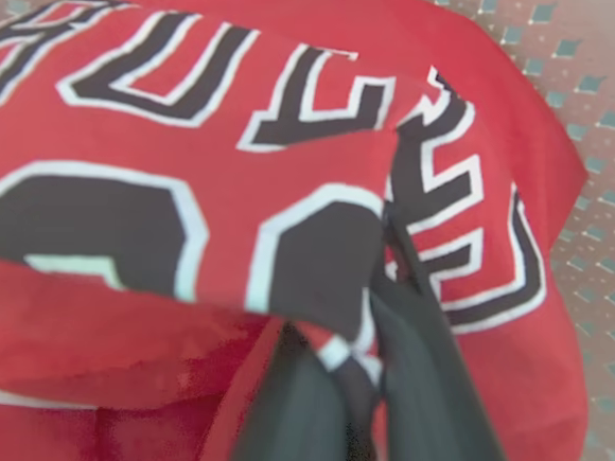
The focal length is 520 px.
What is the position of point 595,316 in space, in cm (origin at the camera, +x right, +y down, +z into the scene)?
(9.8, 3.0, 16.9)

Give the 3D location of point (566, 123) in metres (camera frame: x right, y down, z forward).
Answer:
(0.081, -0.033, 0.150)

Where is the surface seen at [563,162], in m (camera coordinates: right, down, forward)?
(0.078, -0.020, 0.148)

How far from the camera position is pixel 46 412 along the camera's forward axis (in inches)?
6.32

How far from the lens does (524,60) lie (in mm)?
149

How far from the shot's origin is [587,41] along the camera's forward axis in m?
0.13

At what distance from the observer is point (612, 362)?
0.16m

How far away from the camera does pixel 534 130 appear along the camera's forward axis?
0.474 feet

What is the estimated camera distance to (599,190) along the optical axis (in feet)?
0.50

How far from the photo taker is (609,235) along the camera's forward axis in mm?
157

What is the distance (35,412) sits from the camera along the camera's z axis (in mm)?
159

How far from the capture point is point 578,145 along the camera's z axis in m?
0.15
